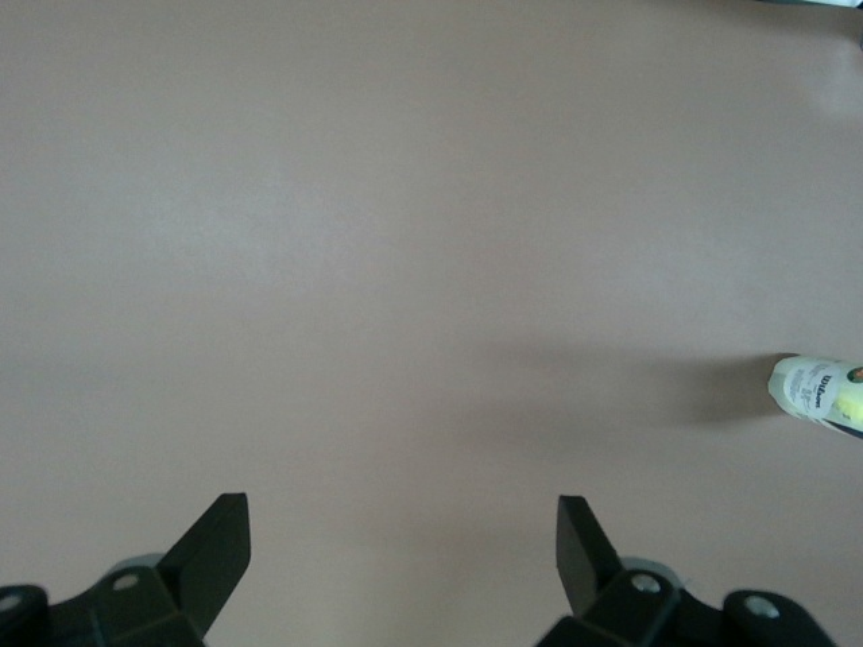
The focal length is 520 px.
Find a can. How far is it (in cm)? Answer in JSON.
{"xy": [819, 395], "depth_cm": 53.2}
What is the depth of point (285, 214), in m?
0.578
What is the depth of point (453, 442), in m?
0.609
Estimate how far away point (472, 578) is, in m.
0.624
